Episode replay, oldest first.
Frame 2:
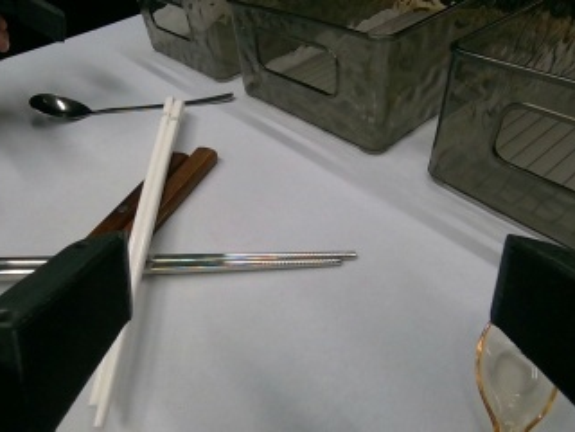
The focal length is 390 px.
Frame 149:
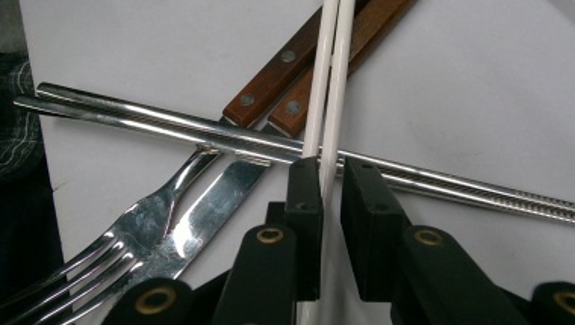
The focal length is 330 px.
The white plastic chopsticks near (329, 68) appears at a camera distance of 12.0cm.
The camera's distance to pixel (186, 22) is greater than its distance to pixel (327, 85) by 5.5cm.
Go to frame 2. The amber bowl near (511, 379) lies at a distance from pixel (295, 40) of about 21.8cm.
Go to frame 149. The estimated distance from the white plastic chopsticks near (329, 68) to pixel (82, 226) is 11.8cm.
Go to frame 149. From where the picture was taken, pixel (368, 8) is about 14.3cm away.
